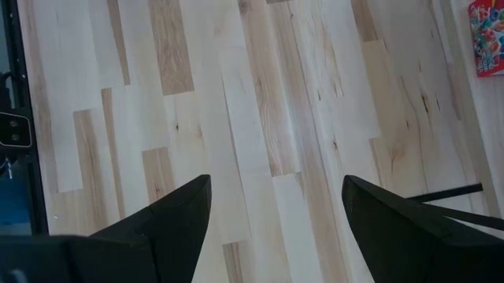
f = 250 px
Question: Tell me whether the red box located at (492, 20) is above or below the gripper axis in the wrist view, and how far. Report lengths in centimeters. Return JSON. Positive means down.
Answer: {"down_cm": -8.0}

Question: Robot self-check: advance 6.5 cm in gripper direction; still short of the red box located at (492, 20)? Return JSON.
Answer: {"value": true}

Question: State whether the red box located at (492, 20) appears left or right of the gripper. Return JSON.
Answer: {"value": "right"}

